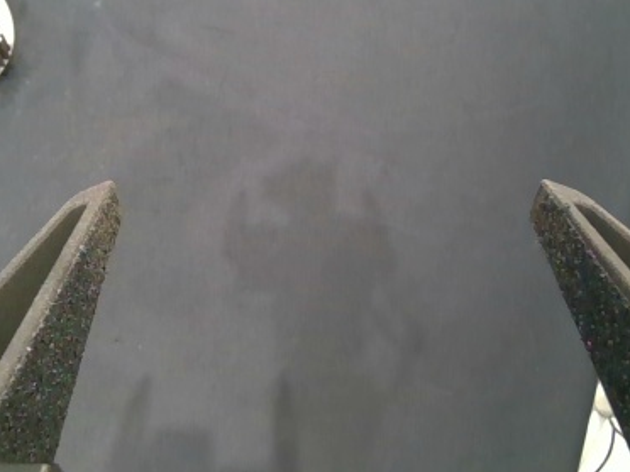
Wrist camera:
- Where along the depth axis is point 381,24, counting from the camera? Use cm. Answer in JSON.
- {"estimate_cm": 53.5}
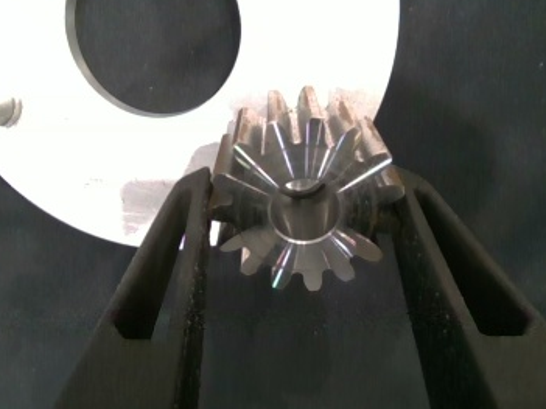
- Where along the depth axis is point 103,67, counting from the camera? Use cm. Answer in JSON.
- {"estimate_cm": 15.4}
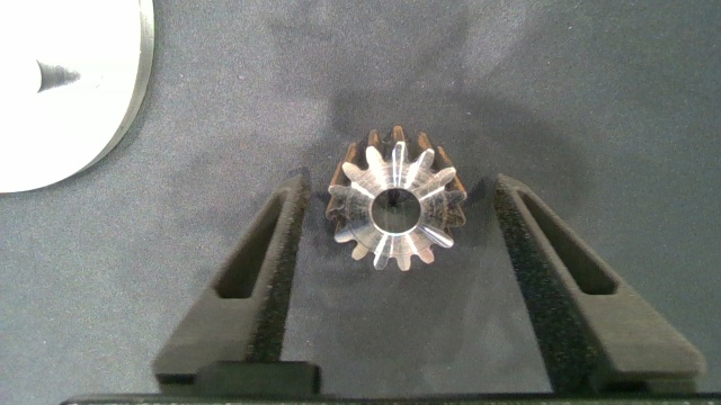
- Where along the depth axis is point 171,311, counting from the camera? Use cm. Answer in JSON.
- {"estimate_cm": 16.2}
